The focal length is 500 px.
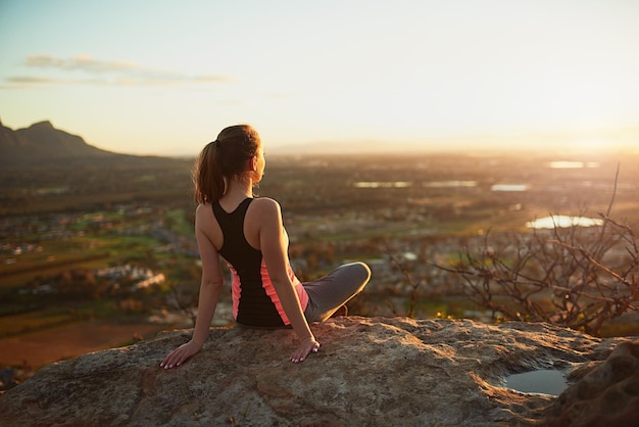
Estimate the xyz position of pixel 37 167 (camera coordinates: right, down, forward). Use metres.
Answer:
(-28.86, -4.75, 50.91)

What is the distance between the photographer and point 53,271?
90.0 feet

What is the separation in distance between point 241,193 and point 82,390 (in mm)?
1559

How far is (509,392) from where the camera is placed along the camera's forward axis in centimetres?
258

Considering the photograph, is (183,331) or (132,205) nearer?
(183,331)

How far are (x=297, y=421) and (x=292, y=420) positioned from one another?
0.03 metres

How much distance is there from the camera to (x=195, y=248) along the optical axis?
34.3m

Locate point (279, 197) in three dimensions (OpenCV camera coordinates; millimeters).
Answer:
(-5090, -1997, 62844)

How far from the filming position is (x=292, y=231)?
4062cm

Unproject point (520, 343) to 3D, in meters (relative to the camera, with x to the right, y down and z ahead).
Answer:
(1.27, 0.82, 3.15)

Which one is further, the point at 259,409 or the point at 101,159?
the point at 101,159

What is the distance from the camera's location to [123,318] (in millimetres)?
20188

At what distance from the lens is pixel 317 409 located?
101 inches

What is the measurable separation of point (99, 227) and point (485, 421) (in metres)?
44.9

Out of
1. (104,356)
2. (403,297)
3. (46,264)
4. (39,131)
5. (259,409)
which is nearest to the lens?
(259,409)

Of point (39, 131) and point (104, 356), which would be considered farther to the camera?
point (39, 131)

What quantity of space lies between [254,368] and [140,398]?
68 centimetres

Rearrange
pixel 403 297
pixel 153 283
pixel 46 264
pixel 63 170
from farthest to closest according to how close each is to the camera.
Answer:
pixel 63 170 → pixel 46 264 → pixel 153 283 → pixel 403 297

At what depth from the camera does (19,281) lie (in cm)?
2567

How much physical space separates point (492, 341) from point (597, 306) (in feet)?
29.4

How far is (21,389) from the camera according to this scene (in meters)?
3.15

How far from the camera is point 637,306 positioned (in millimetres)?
4457

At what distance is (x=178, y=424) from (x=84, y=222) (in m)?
46.7
